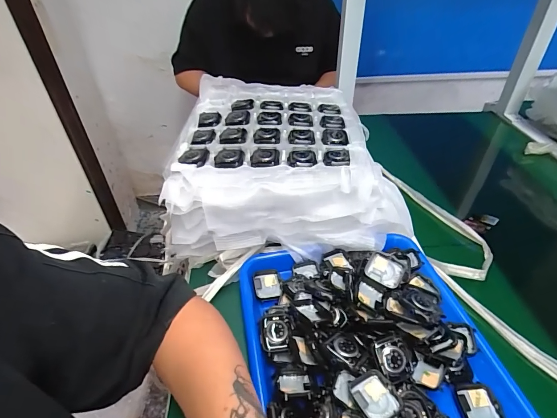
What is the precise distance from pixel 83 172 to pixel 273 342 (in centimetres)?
117.0

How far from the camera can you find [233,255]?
18.40 inches

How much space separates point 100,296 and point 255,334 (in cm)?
17.2

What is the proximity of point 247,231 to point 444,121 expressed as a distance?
716 millimetres

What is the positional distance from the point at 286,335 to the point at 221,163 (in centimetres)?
23.1

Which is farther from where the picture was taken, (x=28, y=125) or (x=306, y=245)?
(x=28, y=125)

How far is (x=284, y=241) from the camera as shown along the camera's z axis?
47.1cm

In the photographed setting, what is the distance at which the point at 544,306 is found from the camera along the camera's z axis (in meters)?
1.23

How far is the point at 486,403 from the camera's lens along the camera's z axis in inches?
12.95

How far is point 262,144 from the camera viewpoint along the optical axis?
479 millimetres

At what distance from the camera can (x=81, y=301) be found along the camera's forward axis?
0.28 metres

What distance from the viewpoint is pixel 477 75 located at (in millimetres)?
1329

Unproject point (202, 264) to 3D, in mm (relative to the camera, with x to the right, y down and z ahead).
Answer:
(-108, 80, 487)

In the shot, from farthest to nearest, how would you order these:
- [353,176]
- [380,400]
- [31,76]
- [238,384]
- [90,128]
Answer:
[90,128], [31,76], [353,176], [380,400], [238,384]

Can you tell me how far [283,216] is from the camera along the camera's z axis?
44.8 centimetres

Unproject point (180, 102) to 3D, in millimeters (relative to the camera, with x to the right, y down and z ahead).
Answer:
(-398, -432, 1399)

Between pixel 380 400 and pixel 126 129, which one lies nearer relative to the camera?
pixel 380 400

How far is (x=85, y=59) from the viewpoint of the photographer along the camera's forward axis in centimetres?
138.4

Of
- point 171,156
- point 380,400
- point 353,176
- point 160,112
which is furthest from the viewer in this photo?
point 160,112

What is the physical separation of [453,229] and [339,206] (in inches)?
8.99

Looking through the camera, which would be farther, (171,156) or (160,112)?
(160,112)

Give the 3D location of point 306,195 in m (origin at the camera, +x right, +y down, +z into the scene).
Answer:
(0.037, -0.017, 0.433)

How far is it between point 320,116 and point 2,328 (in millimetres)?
472
